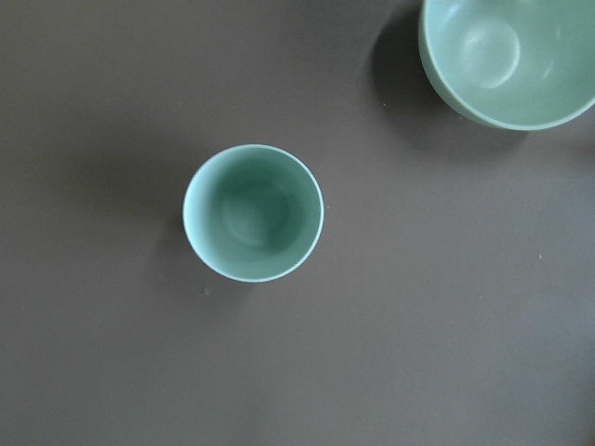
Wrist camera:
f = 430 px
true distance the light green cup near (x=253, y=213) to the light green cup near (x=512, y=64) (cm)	22.2
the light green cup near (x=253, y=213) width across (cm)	7.6
